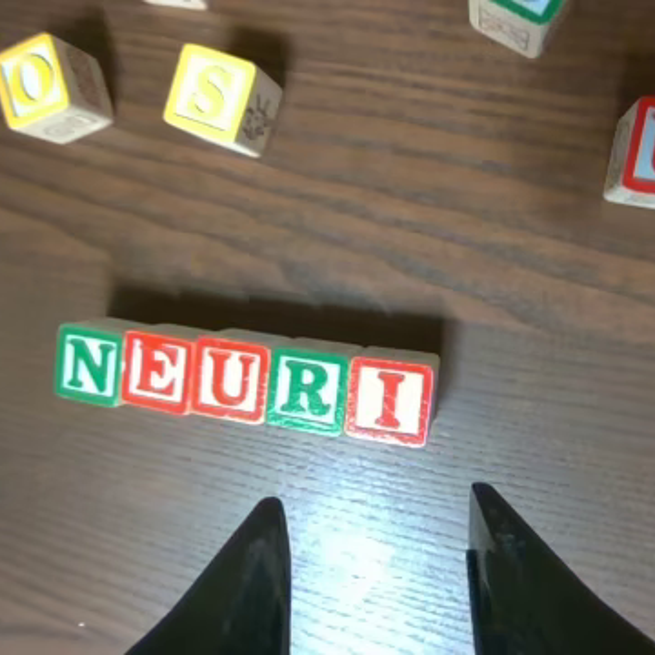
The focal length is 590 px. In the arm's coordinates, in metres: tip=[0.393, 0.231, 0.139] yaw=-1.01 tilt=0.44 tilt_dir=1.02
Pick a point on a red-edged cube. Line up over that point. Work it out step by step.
Red-edged cube: pixel (392, 373)
Where the gripper would land: (428, 413)
Error right in the picture ≈ -0.013 m
Error up in the picture ≈ 0.014 m
Picture right, in the arm's axes = (cos(yaw), sin(yaw)) = (cos(-1.01), sin(-1.01)) = (0.532, -0.847)
Picture up, in the arm's axes = (-sin(yaw), cos(yaw)) = (0.847, 0.532)
Move = error right × picture right + error up × picture up = -0.013 × (0.532, -0.847) + 0.014 × (0.847, 0.532) = (0.005, 0.018) m
New position = tip + move = (0.393, 0.231) + (0.005, 0.018) = (0.398, 0.249) m
Distance to move = √(0.005² + 0.018²) = 0.019 m
Lined up to begin with (within 0.02 m)? 0.019 < 0.02, so yes
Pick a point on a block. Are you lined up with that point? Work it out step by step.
Block: pixel (48, 75)
Where the gripper would land: (428, 413)
Error right in the picture ≈ -0.149 m
Error up in the picture ≈ 0.126 m
Picture right, in the arm's axes = (cos(yaw), sin(yaw)) = (cos(-1.01), sin(-1.01)) = (0.532, -0.847)
Picture up, in the arm's axes = (-sin(yaw), cos(yaw)) = (0.847, 0.532)
Move = error right × picture right + error up × picture up = -0.149 × (0.532, -0.847) + 0.126 × (0.847, 0.532) = (0.027, 0.193) m
New position = tip + move = (0.393, 0.231) + (0.027, 0.193) = (0.420, 0.424) m
Distance to move = √(0.027² + 0.193²) = 0.195 m
Lined up (within 0.02 m)? 0.195 ≥ 0.02, so no
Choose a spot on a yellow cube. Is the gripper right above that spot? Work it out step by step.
Yellow cube: pixel (222, 108)
Where the gripper would land: (428, 413)
Error right in the picture ≈ -0.076 m
Error up in the picture ≈ 0.110 m
Picture right, in the arm's axes = (cos(yaw), sin(yaw)) = (cos(-1.01), sin(-1.01)) = (0.532, -0.847)
Picture up, in the arm's axes = (-sin(yaw), cos(yaw)) = (0.847, 0.532)
Move = error right × picture right + error up × picture up = -0.076 × (0.532, -0.847) + 0.110 × (0.847, 0.532) = (0.053, 0.123) m
New position = tip + move = (0.393, 0.231) + (0.053, 0.123) = (0.446, 0.354) m
Distance to move = √(0.053² + 0.123²) = 0.134 m
Lined up (within 0.02 m)? 0.134 ≥ 0.02, so no
